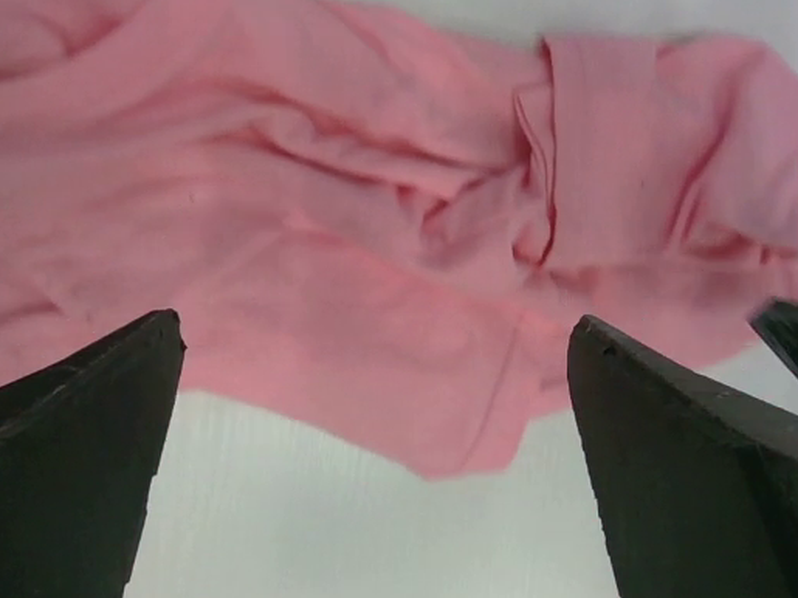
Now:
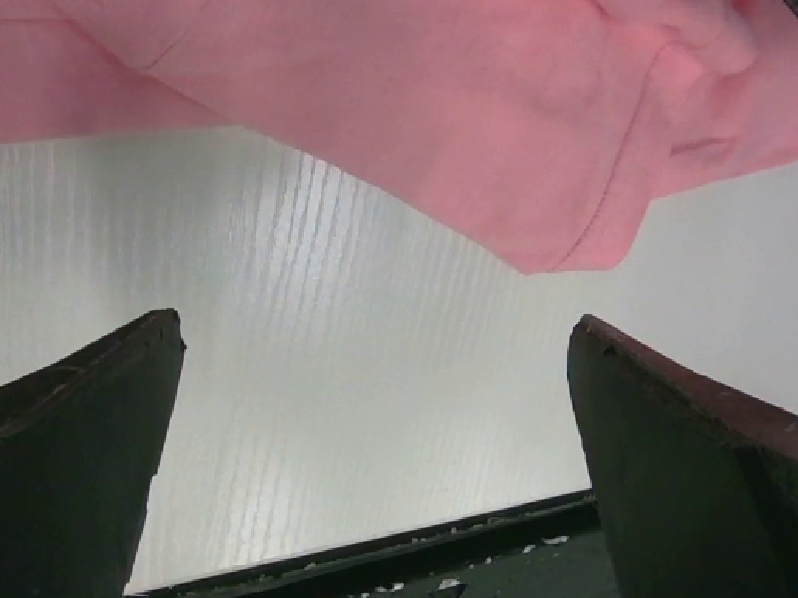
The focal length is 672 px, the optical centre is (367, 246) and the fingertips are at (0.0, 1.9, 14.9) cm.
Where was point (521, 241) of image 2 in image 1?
[421, 457]
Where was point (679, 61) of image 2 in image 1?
[539, 321]
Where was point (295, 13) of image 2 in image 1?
[235, 323]
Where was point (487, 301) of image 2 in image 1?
[400, 506]
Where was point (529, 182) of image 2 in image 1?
[420, 415]
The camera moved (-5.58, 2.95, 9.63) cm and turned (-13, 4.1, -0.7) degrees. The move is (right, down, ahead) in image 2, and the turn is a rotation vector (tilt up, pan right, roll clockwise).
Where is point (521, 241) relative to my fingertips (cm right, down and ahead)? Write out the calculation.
In image 1: (421, 457)
Lens distortion: small
Corrected for the turn = (421, 457) rotated by (13, -4.1, 0.7) degrees = (370, 298)
Parallax in x = 370 - 521 = -151 px
Pixels from centre = 370 - 367 = 3 px
Depth = (focal length * move right - pixels from centre * move ahead) / parallax = (672 * (-5.58) - 3 * 9.63) / (-151) = (-3749.76 - 28.89) / (-151) = -3778.65 / (-151) = 25.0 cm
Right of the camera = (x - centre x) * depth / focal length = (521 - 367) * 25.0 / 672 = 5.7 cm
Down from the camera = (y - centre y) * depth / focal length = (241 - 246) * 25.0 / 672 = -0.2 cm
From the fingertips = (right, down, depth) - fingertips = (5.7, -0.2, 25.0) - (0.0, 1.9, 14.9) = (5.7, -2.1, 10.1) cm
Is that point where the fingertips would close? no
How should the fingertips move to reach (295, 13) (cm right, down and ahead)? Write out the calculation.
In image 1: (235, 323)
Lens distortion: small
Corrected for the turn = (235, 323) rotated by (13, -4.1, 0.7) degrees = (184, 168)
Parallax in y = 168 - 13 = 155 px
Pixels from centre = 168 - 246 = -78 px
Depth = (focal length * move down - pixels from centre * move ahead) / parallax = (672 * 2.95 - (-78) * 9.63) / 155 = (1982.4 - (-751.14)) / 155 = 2733.54 / 155 = 17.6 cm
Right of the camera = (x - centre x) * depth / focal length = (295 - 367) * 17.6 / 672 = -1.9 cm
Down from the camera = (y - centre y) * depth / focal length = (13 - 246) * 17.6 / 672 = -6.1 cm
From the fingertips = (right, down, depth) - fingertips = (-1.9, -6.1, 17.6) - (0.0, 1.9, 14.9) = (-1.9, -8.0, 2.7) cm
Is that point where the fingertips would close? no
